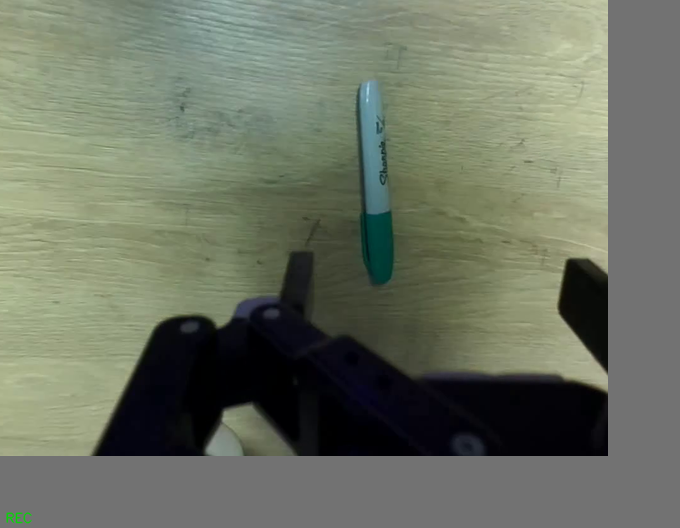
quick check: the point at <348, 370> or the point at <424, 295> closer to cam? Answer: the point at <348, 370>
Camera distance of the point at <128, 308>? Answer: about 34.1 centimetres
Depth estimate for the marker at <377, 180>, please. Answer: about 30.4 centimetres
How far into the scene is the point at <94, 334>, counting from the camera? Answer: about 34.5 centimetres
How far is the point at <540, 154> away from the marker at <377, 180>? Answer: about 12.4 centimetres
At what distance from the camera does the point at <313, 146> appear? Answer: about 31.5 centimetres
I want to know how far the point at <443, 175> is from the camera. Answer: about 32.4 centimetres
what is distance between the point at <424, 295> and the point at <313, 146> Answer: about 14.0 centimetres
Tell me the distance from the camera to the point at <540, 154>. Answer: about 32.2 centimetres
